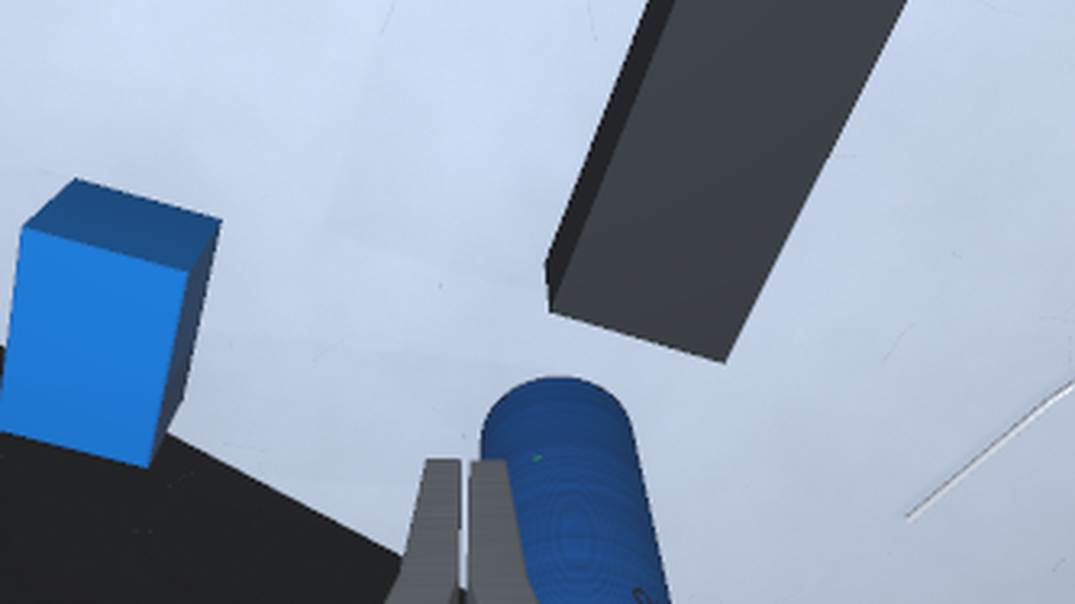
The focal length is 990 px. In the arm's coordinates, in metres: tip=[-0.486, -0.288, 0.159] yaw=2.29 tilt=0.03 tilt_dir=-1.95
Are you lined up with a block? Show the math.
Block: at (715, 134)
Where the gripper would land: (480, 108)
Gap right in the picture ≈ 0.064 m
Gap up in the picture ≈ 0.004 m
Picture right, in the arm's axes = (cos(yaw), sin(yaw)) = (cos(2.29), sin(2.29)) = (-0.659, 0.752)
Picture up, in the arm's axes = (-sin(yaw), cos(yaw)) = (-0.752, -0.659)
Move = gap right × picture right + gap up × picture up = 0.064 × (-0.659, 0.752) + 0.004 × (-0.752, -0.659) = (-0.045, 0.045) m
New position = tip + move = (-0.486, -0.288) + (-0.045, 0.045) = (-0.531, -0.243) m
Length of the move = √((-0.045)² + 0.045²) = 0.064 m
Lined up (within 0.02 m)? 0.064 ≥ 0.02, so no
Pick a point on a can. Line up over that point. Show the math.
Can: at (598, 586)
Where the gripper would land: (480, 108)
Gap right in the picture ≈ 0.032 m
Gap up in the picture ≈ -0.091 m
Picture right, in the arm's axes = (cos(yaw), sin(yaw)) = (cos(2.29), sin(2.29)) = (-0.659, 0.752)
Picture up, in the arm's axes = (-sin(yaw), cos(yaw)) = (-0.752, -0.659)
Move = gap right × picture right + gap up × picture up = 0.032 × (-0.659, 0.752) + (-0.091) × (-0.752, -0.659) = (0.047, 0.084) m
New position = tip + move = (-0.486, -0.288) + (0.047, 0.084) = (-0.439, -0.204) m
Length of the move = √(0.047² + 0.084²) = 0.096 m
Lined up to begin with (within 0.02 m)? 0.096 ≥ 0.02, so no
